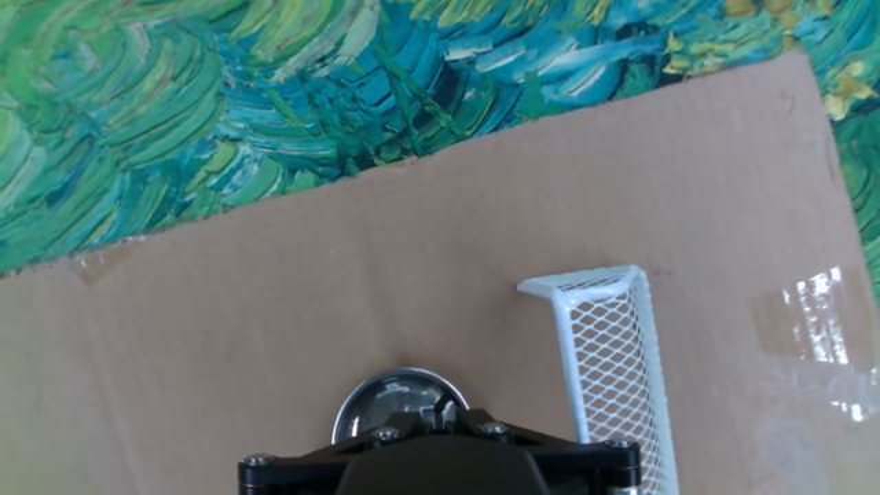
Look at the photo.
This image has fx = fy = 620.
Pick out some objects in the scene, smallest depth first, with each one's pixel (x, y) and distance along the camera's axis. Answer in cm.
- shiny metal bowl: [431, 395], 27.7 cm
- white metal mesh basket: [604, 316], 28.5 cm

